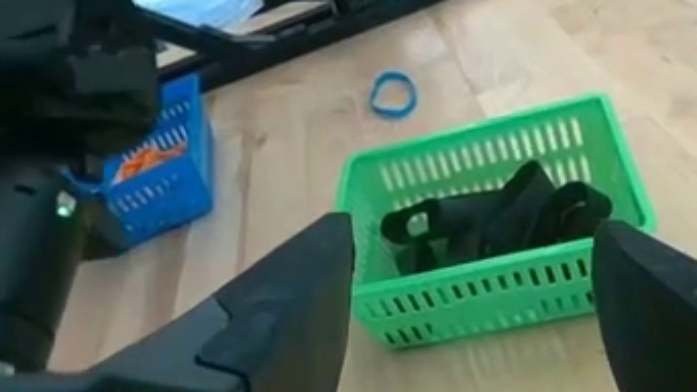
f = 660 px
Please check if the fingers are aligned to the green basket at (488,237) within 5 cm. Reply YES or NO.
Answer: NO
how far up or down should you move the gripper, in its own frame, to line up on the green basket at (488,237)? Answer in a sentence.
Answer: For the arm to point straight at the green basket at (488,237), its up/down shift in gripper coordinates is 10.8 cm down.
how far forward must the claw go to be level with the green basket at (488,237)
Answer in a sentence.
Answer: Measured along the approach axis, the fingertips are short of the green basket at (488,237) by 18.9 cm.
